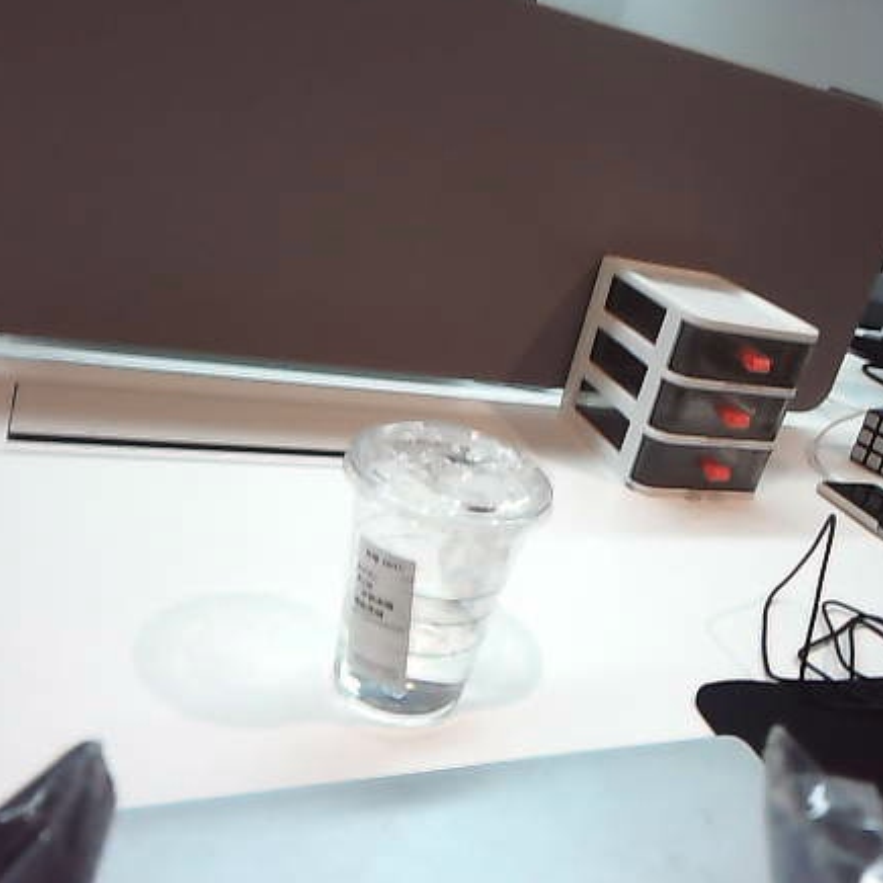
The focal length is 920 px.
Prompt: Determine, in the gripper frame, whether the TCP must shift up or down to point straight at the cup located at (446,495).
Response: Go down.

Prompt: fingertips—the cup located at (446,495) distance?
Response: I'd put it at 29.5 centimeters.

